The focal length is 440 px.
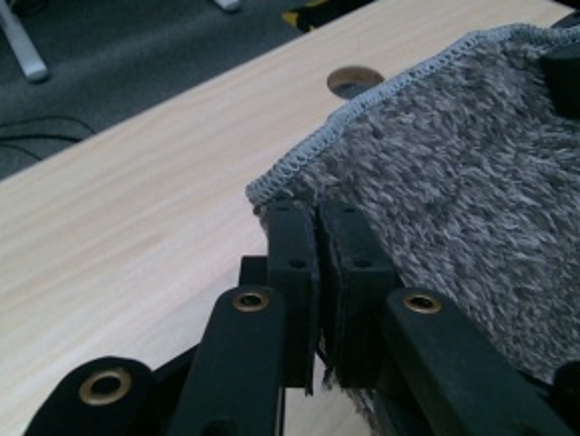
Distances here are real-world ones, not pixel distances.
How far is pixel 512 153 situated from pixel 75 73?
1623 millimetres

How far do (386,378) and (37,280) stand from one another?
0.250 m

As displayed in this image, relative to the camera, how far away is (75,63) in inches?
58.52

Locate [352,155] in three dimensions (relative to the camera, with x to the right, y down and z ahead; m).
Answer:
(0.015, -0.015, 0.104)

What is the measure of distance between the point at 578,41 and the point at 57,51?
176.7 cm

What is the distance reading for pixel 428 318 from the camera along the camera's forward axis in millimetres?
68

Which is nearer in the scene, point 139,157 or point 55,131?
point 139,157

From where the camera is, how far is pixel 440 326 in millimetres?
66

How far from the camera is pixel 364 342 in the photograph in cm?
7.8

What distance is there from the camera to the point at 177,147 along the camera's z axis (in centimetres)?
32.6

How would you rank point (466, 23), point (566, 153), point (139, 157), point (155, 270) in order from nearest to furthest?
point (566, 153)
point (155, 270)
point (139, 157)
point (466, 23)

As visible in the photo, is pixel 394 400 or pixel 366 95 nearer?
pixel 394 400

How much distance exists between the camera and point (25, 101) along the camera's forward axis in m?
1.359

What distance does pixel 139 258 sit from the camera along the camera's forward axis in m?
0.267

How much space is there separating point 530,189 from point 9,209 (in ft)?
1.016

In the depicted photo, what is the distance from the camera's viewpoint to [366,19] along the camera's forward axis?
43.7 centimetres

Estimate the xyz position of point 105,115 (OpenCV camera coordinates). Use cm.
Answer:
(-57.1, -31.6, 132.0)

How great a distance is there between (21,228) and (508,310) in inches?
11.39

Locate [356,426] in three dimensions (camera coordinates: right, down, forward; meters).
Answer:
(0.031, 0.100, 0.210)

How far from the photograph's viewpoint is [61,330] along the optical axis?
0.783 feet

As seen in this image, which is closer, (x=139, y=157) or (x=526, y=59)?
(x=526, y=59)

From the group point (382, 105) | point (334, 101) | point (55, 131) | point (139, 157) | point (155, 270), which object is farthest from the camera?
point (55, 131)

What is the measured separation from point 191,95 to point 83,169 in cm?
10.9
